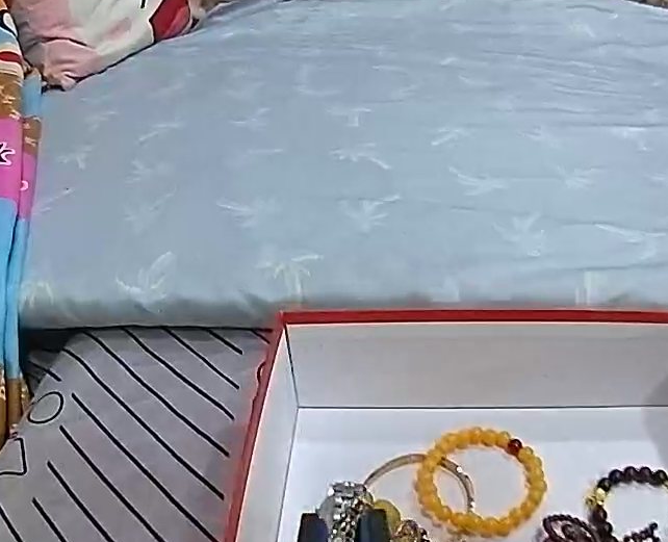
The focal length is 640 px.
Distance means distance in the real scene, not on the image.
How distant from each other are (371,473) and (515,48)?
26.45 inches

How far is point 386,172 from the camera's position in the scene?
1.594 feet

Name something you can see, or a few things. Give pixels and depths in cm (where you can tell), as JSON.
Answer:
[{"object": "yellow bead bracelet", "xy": [483, 486]}, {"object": "folded light blue quilt", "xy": [498, 158], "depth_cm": 50.7}]

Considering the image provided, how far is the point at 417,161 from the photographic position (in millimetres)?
502

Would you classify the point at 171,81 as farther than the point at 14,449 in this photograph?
Yes

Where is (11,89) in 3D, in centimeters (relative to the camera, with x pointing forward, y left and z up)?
(57.1, 32.0, 19.2)

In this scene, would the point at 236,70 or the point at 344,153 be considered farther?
the point at 236,70

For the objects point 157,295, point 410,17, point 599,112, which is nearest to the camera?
point 157,295

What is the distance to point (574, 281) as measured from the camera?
0.364 meters

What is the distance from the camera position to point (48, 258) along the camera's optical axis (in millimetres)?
414

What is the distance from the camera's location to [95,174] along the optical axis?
0.521 m

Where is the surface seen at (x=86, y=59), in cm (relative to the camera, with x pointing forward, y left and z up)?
(77.3, 32.2, 28.8)

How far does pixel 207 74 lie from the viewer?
0.729 m

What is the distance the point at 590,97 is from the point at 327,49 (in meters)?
0.334

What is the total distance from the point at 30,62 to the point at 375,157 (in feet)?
1.782

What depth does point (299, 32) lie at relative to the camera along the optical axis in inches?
34.16

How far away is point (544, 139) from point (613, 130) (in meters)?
0.085

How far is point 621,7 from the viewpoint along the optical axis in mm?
937
